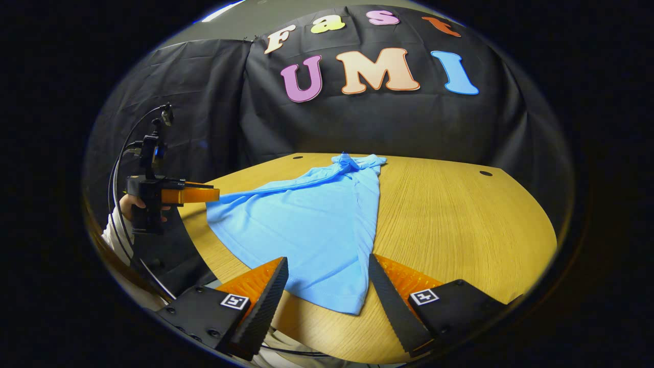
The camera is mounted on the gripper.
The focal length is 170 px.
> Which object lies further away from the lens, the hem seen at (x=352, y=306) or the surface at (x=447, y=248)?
surface at (x=447, y=248)
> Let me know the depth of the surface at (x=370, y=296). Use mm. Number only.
116
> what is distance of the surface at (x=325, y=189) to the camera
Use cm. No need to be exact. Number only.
37
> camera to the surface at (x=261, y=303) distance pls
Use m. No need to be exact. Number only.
0.06
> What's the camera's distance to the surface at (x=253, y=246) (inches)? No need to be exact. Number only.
8
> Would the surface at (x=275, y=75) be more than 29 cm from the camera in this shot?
yes
